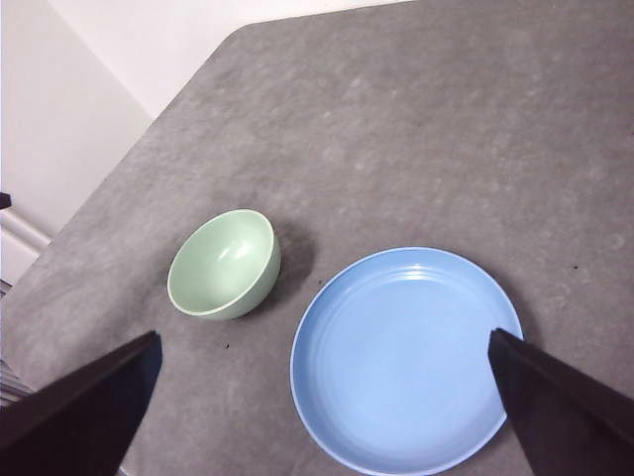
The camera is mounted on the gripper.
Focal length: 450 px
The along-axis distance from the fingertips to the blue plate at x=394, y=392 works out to twenty centimetres.
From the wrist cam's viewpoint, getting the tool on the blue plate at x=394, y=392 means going down.
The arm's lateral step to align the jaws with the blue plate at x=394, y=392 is six centimetres to the right.
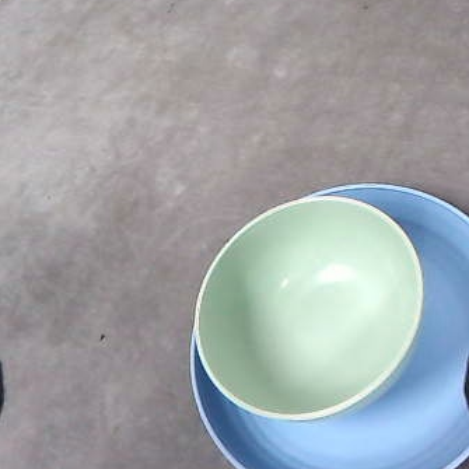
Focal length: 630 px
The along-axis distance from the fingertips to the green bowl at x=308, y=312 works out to twenty-six centimetres.
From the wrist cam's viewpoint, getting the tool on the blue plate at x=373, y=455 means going down.
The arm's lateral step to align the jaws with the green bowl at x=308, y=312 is five centimetres to the right.
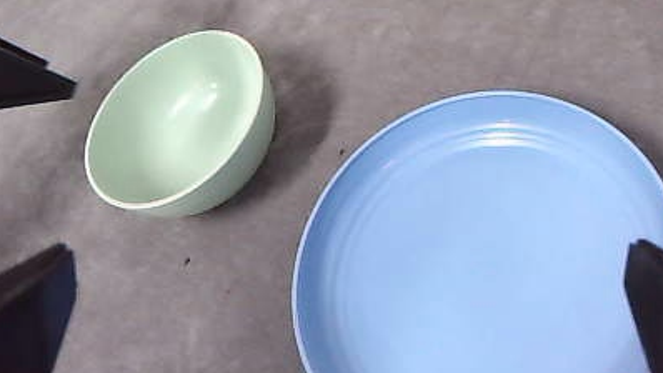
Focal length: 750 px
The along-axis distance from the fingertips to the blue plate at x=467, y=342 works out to twenty centimetres.
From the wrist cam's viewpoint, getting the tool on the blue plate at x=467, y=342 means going down.
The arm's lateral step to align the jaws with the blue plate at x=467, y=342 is six centimetres to the right.
